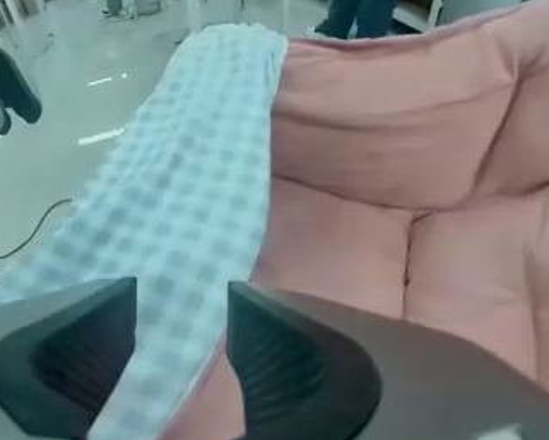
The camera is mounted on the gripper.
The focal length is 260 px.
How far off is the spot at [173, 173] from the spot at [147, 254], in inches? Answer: 2.9
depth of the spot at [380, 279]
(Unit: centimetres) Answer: 35.3
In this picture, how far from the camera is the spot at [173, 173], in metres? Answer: 0.202
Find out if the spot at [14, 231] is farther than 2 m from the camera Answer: No.
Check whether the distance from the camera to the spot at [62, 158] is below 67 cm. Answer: No.
